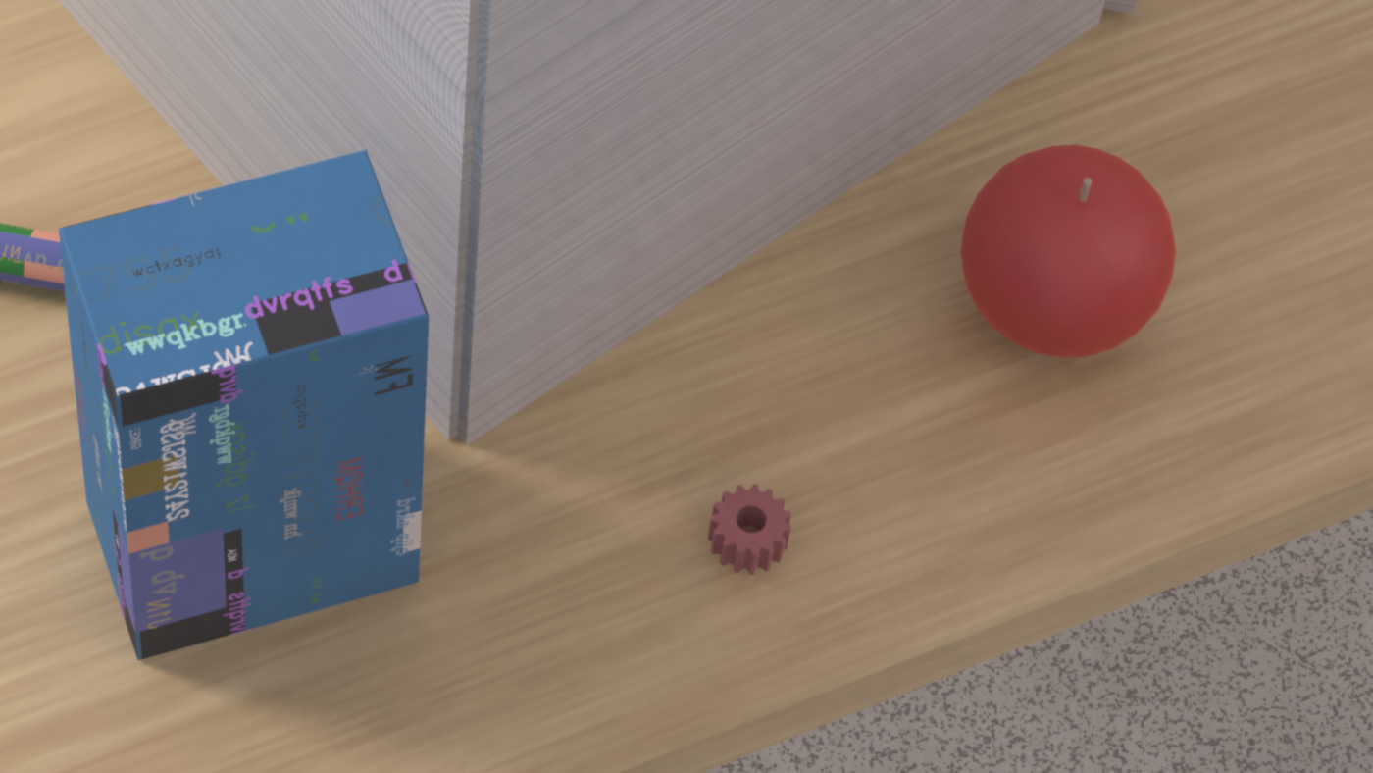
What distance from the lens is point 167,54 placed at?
139.7 cm

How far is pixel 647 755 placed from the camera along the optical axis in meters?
1.332

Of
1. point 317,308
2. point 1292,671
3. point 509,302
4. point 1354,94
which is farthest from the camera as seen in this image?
point 1292,671

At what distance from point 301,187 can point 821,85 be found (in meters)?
0.203

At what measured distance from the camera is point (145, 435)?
1217 millimetres

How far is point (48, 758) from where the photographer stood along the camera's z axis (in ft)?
4.318

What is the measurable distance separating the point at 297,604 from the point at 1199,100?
1.190 feet

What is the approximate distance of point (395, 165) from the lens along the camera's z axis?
1.285m

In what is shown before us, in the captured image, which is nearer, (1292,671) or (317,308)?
(317,308)

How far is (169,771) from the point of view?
4.320 feet

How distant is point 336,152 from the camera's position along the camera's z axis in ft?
4.329

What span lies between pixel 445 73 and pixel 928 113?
0.269 meters

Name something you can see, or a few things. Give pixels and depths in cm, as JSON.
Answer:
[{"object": "box", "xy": [249, 400], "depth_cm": 122.0}]

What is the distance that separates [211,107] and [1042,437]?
28.9 centimetres

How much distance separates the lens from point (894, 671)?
136.0 centimetres

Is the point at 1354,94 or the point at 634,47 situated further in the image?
the point at 1354,94

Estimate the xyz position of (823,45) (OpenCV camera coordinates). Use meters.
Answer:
(0.042, -0.106, 1.339)

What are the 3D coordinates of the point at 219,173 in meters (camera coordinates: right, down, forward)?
(-0.154, -0.070, 1.420)
